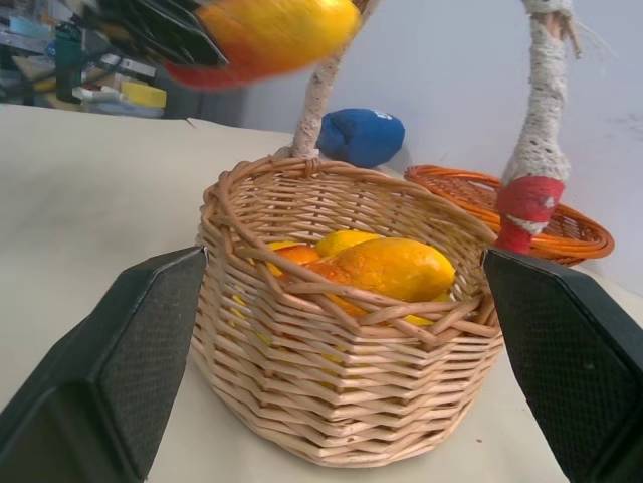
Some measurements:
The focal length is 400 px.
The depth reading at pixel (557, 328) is 7.0 centimeters.
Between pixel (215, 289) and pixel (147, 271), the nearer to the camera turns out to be pixel (147, 271).
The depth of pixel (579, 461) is 6.4 centimeters.
